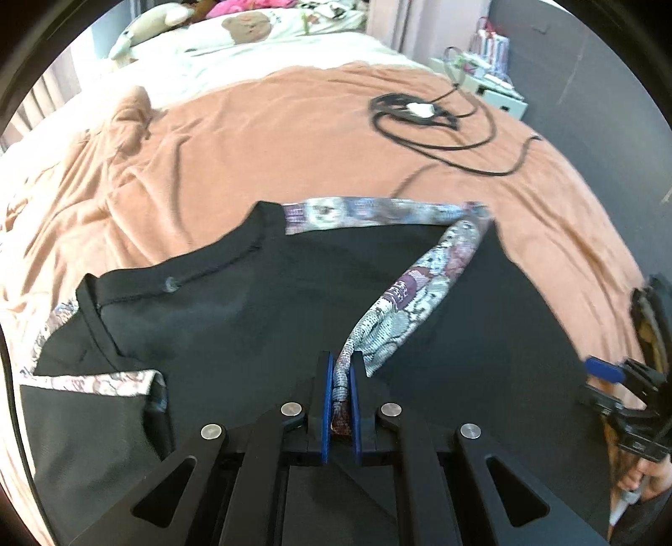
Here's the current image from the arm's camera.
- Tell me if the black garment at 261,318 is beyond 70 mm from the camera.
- yes
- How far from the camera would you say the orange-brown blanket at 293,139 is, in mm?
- 228 mm
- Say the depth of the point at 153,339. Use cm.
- 14.3 cm
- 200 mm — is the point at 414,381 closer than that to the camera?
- yes
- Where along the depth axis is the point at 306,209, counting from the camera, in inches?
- 7.4 in
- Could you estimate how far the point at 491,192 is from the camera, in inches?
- 8.7 in
